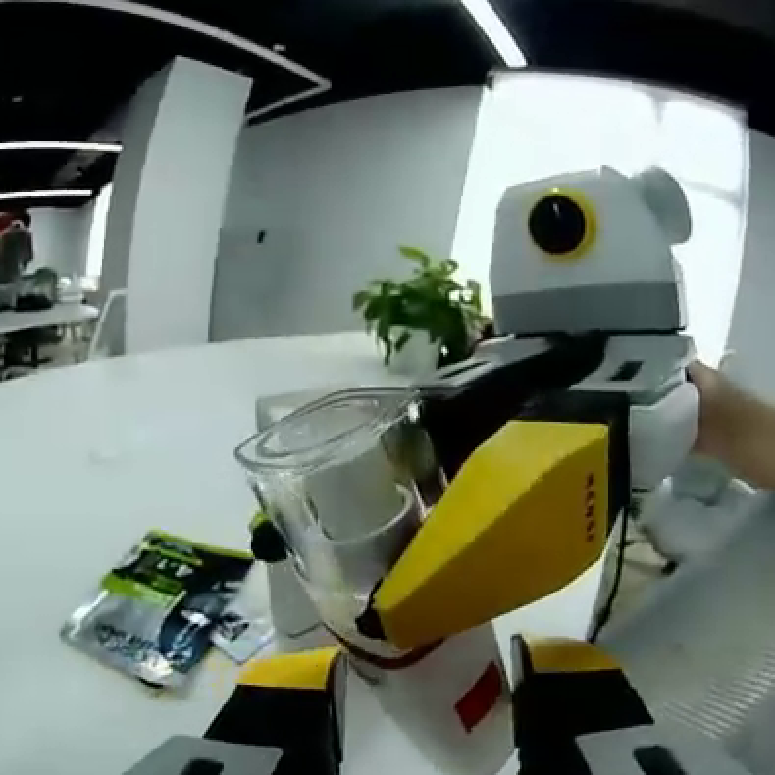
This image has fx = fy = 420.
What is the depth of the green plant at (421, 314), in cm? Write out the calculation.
Real size ≈ 28.1 cm
Edges: (385, 352), (456, 278)
Apparent size = sqrt((456 - 385)^2 + (352 - 278)^2) = 103 px
Distance = focal length * real size / apparent size = 420 * 28.1 / 103 = 114.6 cm
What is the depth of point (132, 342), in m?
2.245
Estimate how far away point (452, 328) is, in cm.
106.9
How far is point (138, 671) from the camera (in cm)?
19.7
